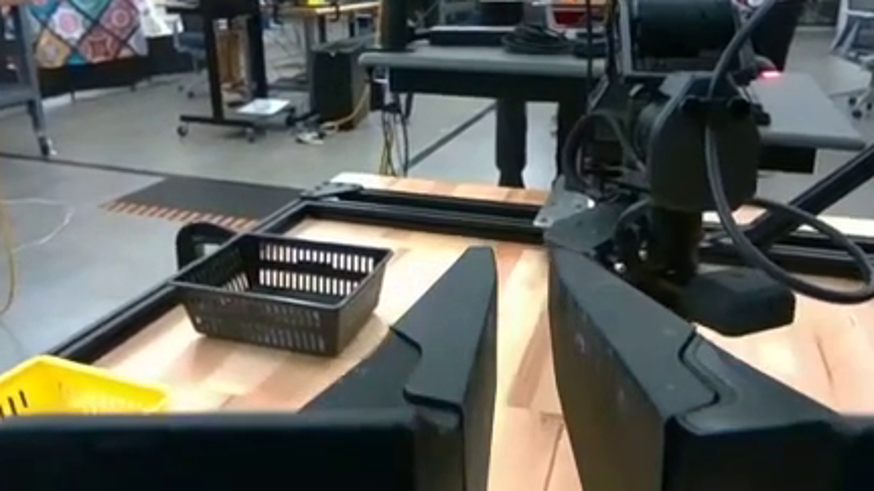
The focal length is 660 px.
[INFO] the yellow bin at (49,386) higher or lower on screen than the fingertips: lower
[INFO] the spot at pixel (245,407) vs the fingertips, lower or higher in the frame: lower
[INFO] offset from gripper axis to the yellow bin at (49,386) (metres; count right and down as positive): (-0.270, +0.215)
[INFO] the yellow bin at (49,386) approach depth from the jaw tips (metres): 0.236
